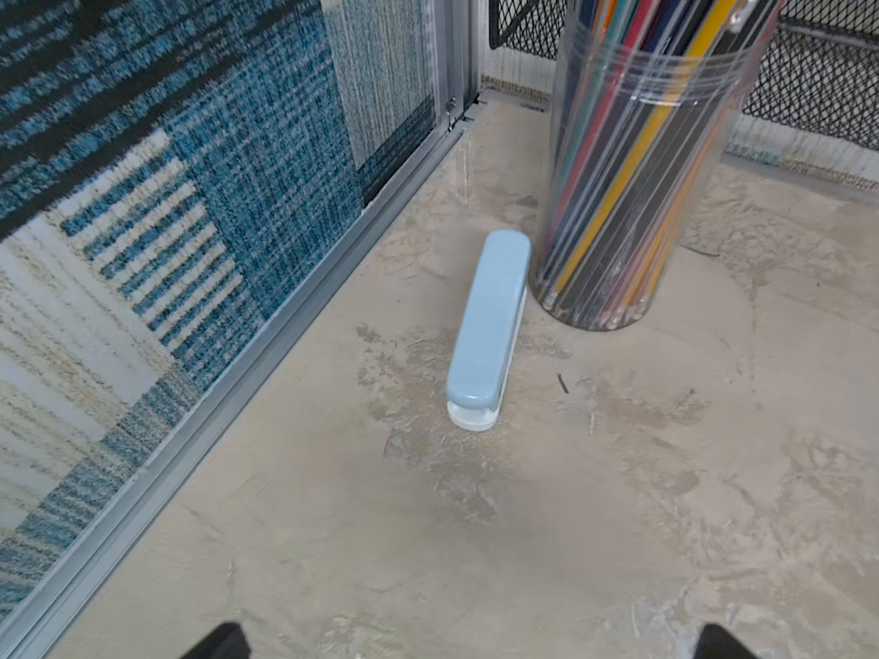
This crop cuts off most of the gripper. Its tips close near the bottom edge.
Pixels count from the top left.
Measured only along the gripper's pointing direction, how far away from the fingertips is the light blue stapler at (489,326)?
The light blue stapler at (489,326) is 180 mm ahead.

